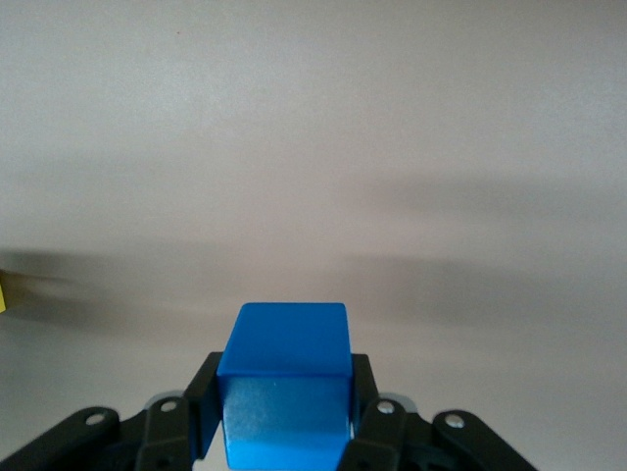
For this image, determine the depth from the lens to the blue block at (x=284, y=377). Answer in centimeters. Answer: 13.2 cm
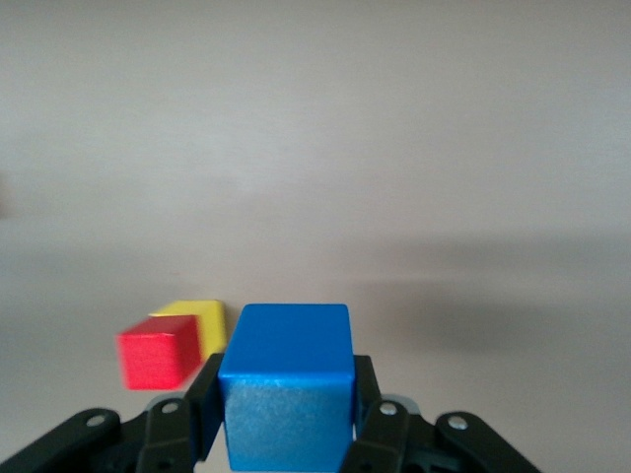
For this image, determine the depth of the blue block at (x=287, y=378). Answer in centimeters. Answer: 13.2 cm
